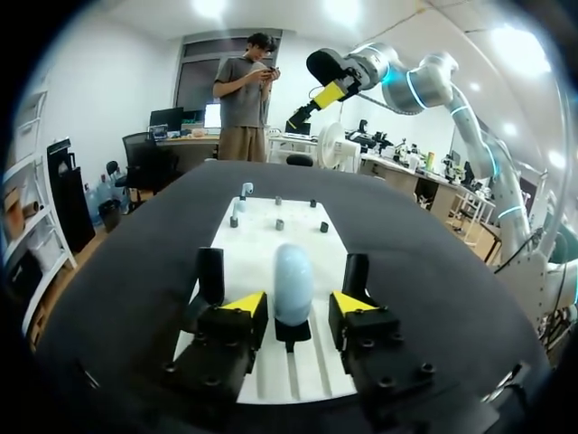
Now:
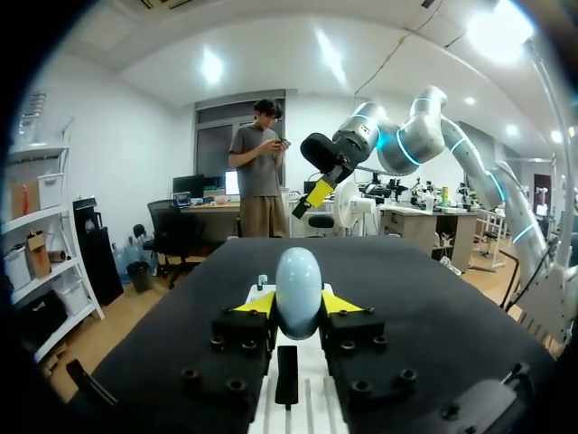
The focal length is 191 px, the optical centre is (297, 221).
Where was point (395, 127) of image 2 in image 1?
[405, 68]
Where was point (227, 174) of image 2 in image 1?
[207, 107]
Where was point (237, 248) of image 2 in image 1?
[213, 169]
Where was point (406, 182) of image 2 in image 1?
[393, 138]
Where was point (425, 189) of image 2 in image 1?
[410, 151]
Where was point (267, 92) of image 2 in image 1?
[263, 30]
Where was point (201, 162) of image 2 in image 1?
[182, 96]
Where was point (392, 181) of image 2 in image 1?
[378, 134]
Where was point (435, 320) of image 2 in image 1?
[434, 261]
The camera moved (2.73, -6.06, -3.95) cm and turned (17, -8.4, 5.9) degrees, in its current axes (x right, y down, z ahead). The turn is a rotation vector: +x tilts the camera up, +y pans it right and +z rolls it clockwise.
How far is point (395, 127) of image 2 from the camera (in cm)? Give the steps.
Match in image 1: (405, 68)
Lens distortion: too large to triangulate
Estimated depth ≈ 37.6 cm
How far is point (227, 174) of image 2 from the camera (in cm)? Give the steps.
Match in image 1: (207, 107)
Lens distortion: too large to triangulate
Estimated depth ≈ 240.5 cm
